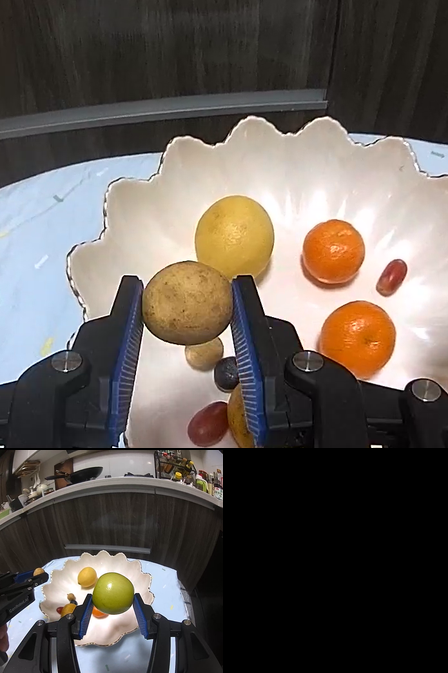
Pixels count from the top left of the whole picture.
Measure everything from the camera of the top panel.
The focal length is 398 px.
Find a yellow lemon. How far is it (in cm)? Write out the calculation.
Location: (234, 235)
Edges: (194, 236), (274, 236)
Size in the image = 274 - 194 = 80 px
Actual size ≈ 5.1 cm
Depth = focal length · actual size / size in the image = 398 · 5.1 / 80 = 25.4 cm
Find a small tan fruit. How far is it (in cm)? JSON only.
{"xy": [204, 355], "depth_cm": 21.7}
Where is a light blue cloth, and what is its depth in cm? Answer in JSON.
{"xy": [11, 264], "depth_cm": 29.6}
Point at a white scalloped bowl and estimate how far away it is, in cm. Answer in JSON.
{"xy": [436, 200], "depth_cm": 25.6}
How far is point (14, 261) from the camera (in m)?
0.298
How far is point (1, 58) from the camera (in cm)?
50.3
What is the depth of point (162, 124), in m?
0.593
